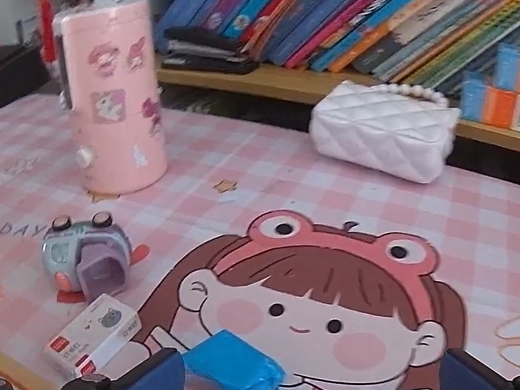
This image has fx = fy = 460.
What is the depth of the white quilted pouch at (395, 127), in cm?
40.5
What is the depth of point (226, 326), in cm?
26.4
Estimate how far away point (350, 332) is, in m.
0.264
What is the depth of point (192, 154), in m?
0.432
